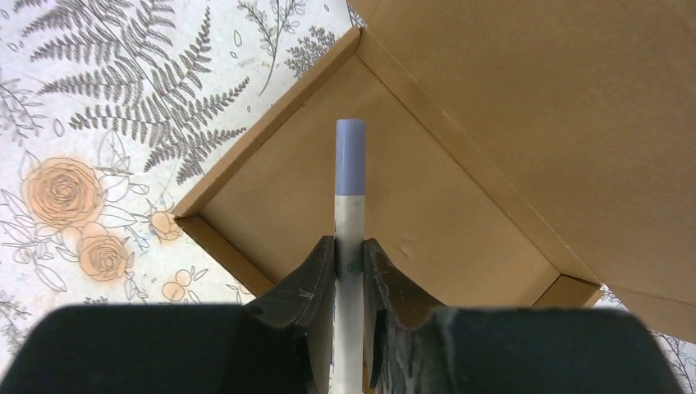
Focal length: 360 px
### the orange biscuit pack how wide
I don't see the orange biscuit pack anywhere in the frame.

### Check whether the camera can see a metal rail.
no

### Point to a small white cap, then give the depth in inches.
This image doesn't seem to have a small white cap in it.

